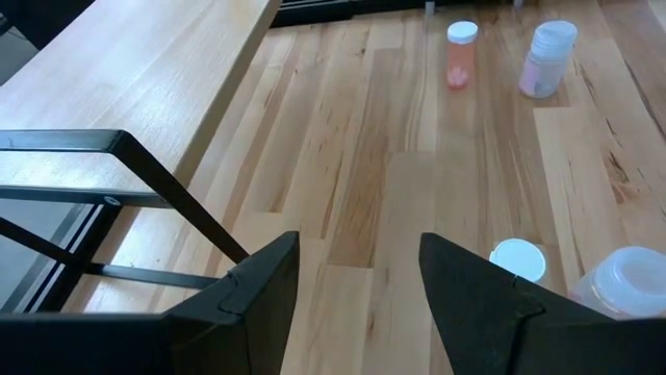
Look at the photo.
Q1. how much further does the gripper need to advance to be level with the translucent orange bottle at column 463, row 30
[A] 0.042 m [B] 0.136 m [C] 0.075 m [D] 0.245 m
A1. D

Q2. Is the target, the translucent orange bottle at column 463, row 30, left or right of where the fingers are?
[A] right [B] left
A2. A

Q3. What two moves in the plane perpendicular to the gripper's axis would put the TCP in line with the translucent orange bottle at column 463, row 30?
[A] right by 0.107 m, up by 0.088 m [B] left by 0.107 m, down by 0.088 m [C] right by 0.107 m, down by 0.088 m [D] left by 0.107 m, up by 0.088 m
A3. A

